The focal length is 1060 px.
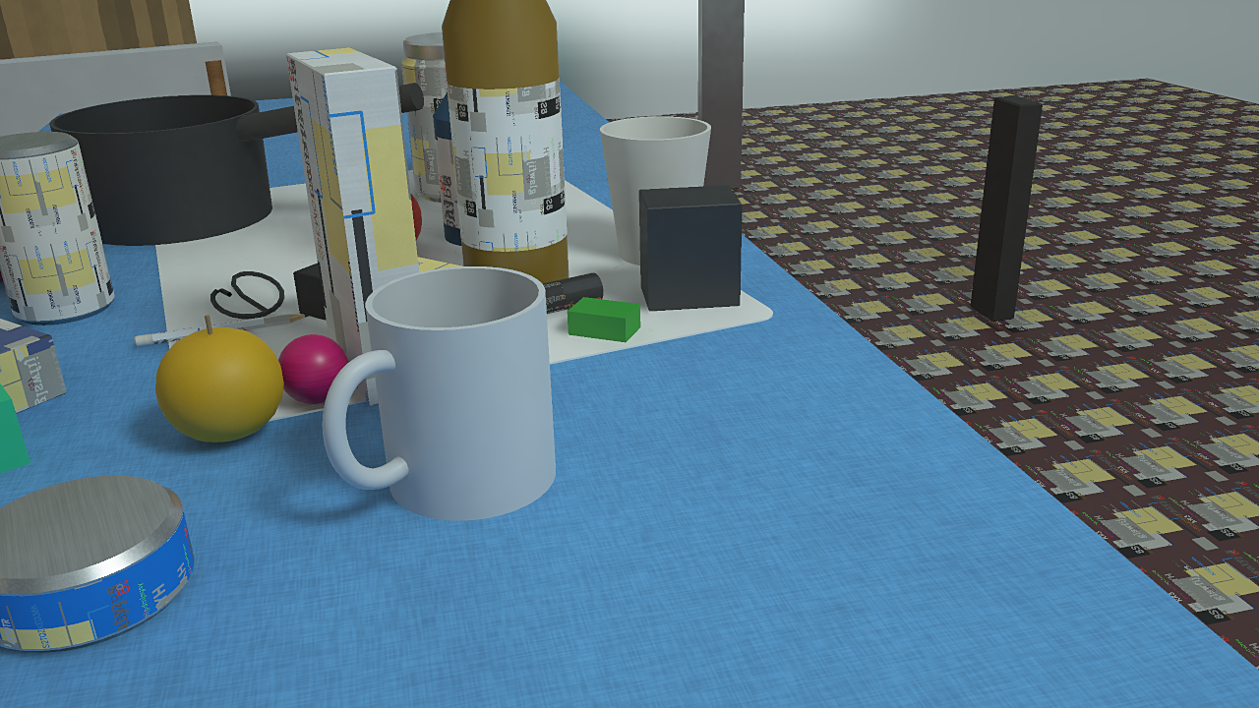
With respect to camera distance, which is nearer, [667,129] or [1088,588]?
[1088,588]

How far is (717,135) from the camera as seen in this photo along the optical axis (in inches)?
157.44

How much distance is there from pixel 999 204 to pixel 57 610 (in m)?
2.647

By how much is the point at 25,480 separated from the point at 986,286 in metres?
2.633

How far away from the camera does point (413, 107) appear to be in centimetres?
85.7

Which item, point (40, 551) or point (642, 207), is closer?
point (40, 551)

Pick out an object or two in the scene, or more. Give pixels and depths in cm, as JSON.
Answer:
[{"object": "pencil", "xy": [238, 324], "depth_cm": 70.9}, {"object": "can", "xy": [49, 231], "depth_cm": 70.9}]

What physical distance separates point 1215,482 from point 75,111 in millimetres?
2038

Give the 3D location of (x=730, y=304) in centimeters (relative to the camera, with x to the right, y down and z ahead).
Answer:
(7.0, -3.4, 73.2)

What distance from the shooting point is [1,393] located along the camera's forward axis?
54.6 centimetres

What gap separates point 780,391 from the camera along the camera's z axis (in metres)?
0.613

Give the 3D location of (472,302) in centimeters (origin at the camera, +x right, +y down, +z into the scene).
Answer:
(-8.0, -2.6, 53.7)

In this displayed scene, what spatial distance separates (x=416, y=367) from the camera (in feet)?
1.530

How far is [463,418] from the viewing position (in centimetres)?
47.5

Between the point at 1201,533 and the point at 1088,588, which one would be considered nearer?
the point at 1088,588

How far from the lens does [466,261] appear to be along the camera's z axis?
2.464 feet

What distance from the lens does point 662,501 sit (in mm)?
507

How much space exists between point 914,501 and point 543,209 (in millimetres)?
340
